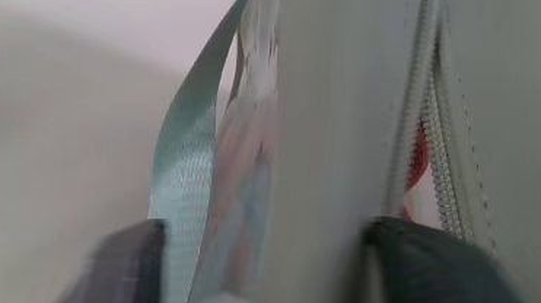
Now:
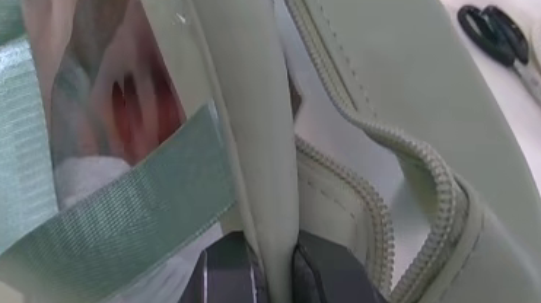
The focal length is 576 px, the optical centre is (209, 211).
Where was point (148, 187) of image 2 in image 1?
moved
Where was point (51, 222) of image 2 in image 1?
moved
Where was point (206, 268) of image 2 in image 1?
on the gripper
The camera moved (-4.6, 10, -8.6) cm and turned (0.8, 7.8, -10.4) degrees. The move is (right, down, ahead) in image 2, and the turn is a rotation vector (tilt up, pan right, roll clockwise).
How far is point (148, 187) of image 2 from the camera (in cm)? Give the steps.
In image 1: it moved, so can't triangulate
Estimated depth ≈ 10.7 cm
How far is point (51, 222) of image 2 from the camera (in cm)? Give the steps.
In image 1: it moved, so can't triangulate
Estimated depth ≈ 12.6 cm
